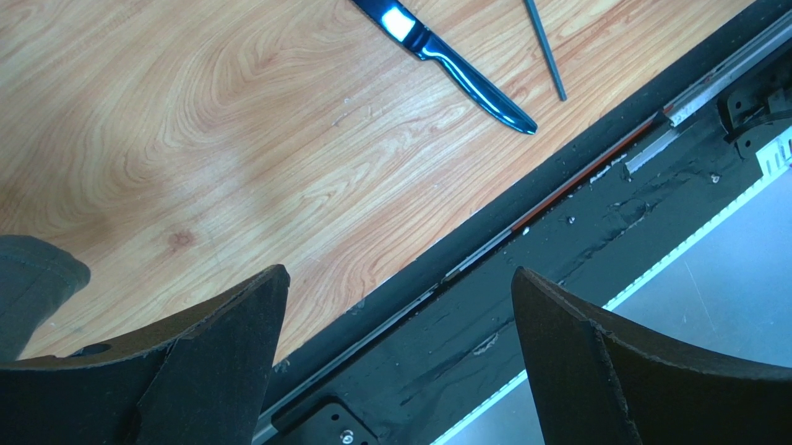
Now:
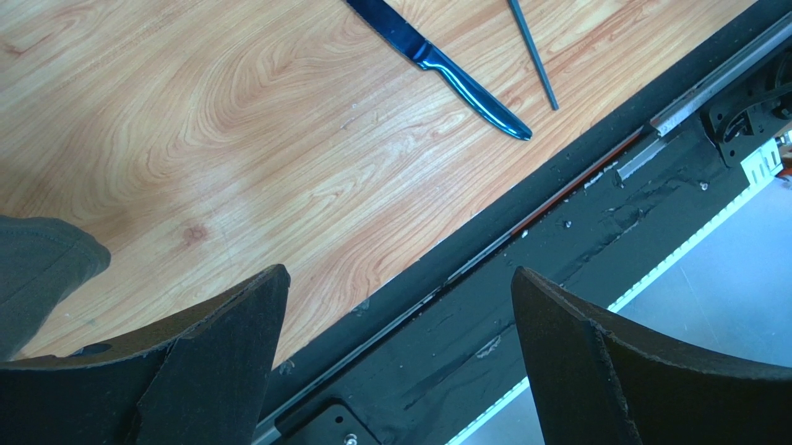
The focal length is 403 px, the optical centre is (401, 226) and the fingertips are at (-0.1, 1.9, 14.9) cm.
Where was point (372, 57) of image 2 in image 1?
[365, 46]
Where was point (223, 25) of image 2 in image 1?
[200, 13]
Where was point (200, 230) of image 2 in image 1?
[186, 236]
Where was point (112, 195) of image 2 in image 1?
[90, 202]
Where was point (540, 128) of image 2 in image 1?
[546, 121]
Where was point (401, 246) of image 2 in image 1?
[398, 247]
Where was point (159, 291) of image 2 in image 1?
[147, 298]
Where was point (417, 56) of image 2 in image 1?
[415, 45]
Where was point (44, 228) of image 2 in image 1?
[14, 250]
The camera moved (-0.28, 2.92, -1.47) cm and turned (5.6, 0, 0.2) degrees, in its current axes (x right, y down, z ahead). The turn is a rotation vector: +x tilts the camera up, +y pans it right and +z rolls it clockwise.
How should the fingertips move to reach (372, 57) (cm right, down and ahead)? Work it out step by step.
Same point in image 1: (365, 46)
Lens distortion: small
Without the rotation = (365, 46) rotated by (-5.6, 0, -0.2) degrees = (366, 92)
Parallax in y = 92 - 57 = 35 px
Pixels from centre = 92 - 226 = -134 px
Depth = (focal length * move down - pixels from centre * move ahead) / parallax = (403 * 2.92 - (-134) * (-1.47)) / 35 = (1176.76 - 196.98) / 35 = 979.78 / 35 = 28.0 cm
Right of the camera = (x - centre x) * depth / focal length = (372 - 401) * 28.0 / 403 = -2.0 cm
Down from the camera = (y - centre y) * depth / focal length = (57 - 226) * 28.0 / 403 = -11.7 cm
Offset = (right, down, depth) - fingertips = (-2.0, -11.7, 28.0) - (-0.1, 1.9, 14.9) = (-1.9, -13.6, 13.1) cm
Would the fingertips close on that exact spot? no
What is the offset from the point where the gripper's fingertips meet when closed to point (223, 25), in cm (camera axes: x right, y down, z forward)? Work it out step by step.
Same point in image 1: (200, 13)
Lens distortion: small
Without the rotation = (200, 13) rotated by (-5.6, 0, -0.2) degrees = (208, 62)
Parallax in y = 62 - 25 = 37 px
Pixels from centre = 62 - 226 = -164 px
Depth = (focal length * move down - pixels from centre * move ahead) / parallax = (403 * 2.92 - (-164) * (-1.47)) / 37 = (1176.76 - 241.08) / 37 = 935.68 / 37 = 25.3 cm
Right of the camera: about -11.3 cm
Down from the camera: about -12.8 cm
Offset = (right, down, depth) - fingertips = (-11.3, -12.8, 25.3) - (-0.1, 1.9, 14.9) = (-11.2, -14.7, 10.4) cm
Would the fingertips close on that exact spot? no
